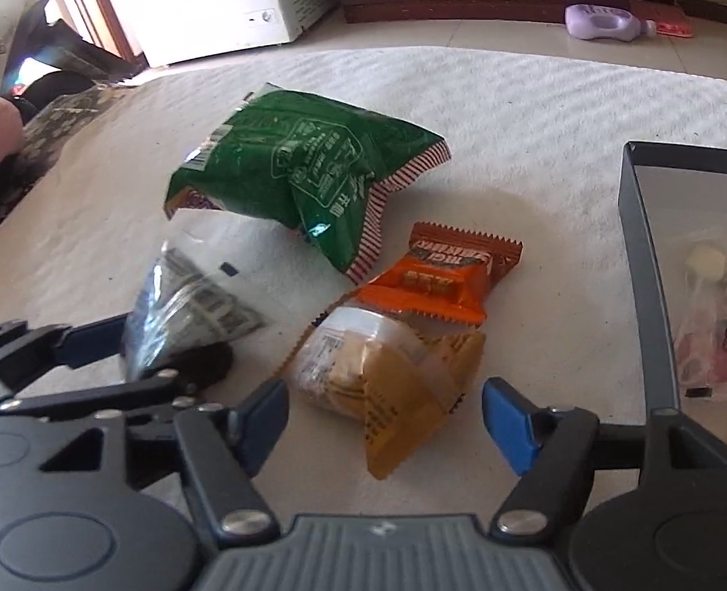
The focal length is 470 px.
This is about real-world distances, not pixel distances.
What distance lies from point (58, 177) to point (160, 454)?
47.4cm

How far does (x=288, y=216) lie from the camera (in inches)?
9.28

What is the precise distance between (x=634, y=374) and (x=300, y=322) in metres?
0.158

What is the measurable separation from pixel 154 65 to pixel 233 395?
234.8cm

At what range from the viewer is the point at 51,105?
643 millimetres

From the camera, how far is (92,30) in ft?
5.925

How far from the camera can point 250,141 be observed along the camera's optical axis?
22.6 cm

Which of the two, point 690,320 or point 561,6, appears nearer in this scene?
point 690,320

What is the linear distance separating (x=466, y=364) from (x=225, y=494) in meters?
0.125

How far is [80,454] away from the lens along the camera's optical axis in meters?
0.071

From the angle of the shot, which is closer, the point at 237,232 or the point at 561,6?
the point at 237,232

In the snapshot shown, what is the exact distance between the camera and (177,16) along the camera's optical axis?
67.24 inches

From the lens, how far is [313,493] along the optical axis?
17.7cm

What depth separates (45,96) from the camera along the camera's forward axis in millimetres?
1012

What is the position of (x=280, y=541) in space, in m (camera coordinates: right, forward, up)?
(-0.011, 0.056, -0.033)

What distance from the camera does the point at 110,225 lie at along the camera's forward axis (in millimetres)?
335

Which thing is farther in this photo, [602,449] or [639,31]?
[639,31]

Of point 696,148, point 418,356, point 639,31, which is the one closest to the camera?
point 418,356

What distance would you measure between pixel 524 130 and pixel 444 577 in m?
0.301

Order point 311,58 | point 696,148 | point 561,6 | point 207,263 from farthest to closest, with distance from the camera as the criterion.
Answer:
point 561,6 > point 311,58 > point 207,263 > point 696,148

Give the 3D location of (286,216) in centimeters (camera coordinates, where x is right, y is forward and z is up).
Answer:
(-4.0, 23.6, 4.0)

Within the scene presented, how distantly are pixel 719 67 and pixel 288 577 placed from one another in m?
1.792

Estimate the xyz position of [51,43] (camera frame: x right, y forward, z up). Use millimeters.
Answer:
(-890, 959, 685)
